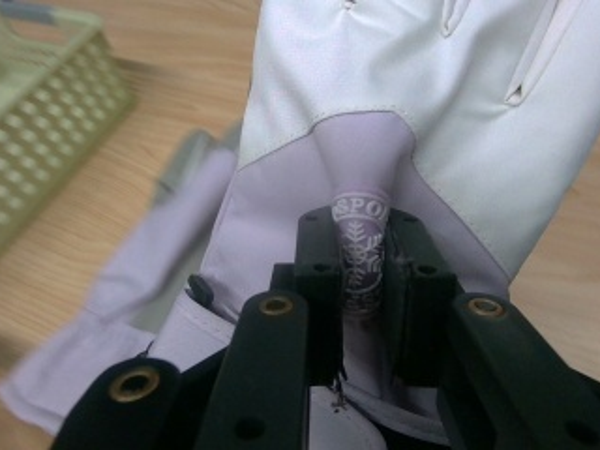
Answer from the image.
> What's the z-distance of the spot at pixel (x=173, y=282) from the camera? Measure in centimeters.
26.0 cm
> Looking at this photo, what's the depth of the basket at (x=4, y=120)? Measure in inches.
11.8 in
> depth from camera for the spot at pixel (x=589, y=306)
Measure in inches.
9.2 in
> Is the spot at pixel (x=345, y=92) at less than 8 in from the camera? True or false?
true
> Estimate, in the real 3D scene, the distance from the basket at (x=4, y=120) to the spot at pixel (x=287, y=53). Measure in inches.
11.2 in
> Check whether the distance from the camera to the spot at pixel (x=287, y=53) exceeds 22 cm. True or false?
false
